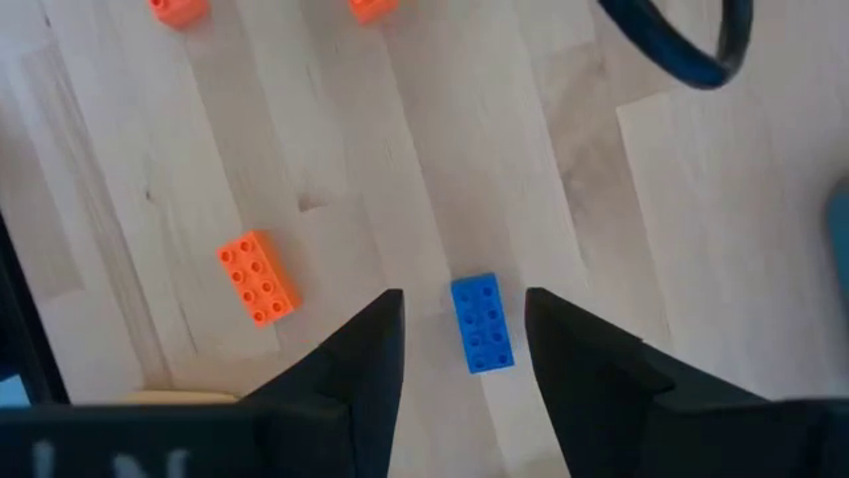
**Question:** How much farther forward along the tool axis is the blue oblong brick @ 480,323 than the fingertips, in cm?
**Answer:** 16.3 cm

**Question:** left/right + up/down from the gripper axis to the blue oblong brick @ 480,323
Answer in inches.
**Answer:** right by 1.2 in / down by 4.1 in

